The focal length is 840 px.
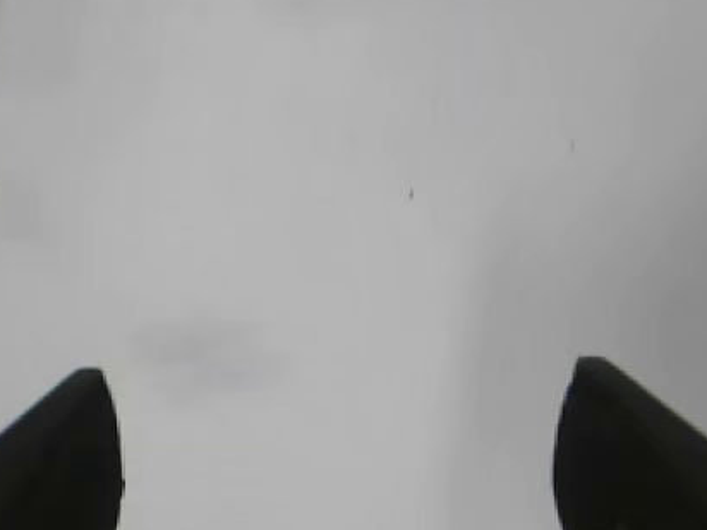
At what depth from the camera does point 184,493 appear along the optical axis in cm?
36.1

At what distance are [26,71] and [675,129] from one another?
255 millimetres

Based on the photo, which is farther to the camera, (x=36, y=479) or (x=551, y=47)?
(x=551, y=47)

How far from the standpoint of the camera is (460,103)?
321 mm

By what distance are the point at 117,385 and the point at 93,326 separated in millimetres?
27

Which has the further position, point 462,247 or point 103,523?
point 462,247

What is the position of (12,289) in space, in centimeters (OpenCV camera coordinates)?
(-14.4, 1.0, 35.8)

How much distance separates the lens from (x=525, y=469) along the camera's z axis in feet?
1.109

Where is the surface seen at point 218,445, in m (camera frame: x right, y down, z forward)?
(-0.057, 0.076, 0.356)

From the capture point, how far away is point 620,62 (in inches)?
12.22

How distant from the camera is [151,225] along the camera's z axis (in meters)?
0.346

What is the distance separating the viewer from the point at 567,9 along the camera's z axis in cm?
31.0

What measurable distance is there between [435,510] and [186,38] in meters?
0.215

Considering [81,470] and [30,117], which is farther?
[30,117]

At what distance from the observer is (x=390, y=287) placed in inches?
13.20

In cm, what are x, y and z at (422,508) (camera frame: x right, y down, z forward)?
(2.8, 10.0, 34.7)

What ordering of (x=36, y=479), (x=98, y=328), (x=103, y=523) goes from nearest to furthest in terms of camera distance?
(x=36, y=479)
(x=103, y=523)
(x=98, y=328)

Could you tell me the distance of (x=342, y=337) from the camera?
341mm

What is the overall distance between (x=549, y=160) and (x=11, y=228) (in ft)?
0.728

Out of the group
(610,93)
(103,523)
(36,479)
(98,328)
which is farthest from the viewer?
(98,328)

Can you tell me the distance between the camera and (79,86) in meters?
0.341

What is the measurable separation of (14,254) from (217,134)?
0.102 metres

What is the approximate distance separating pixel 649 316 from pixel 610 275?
0.022m
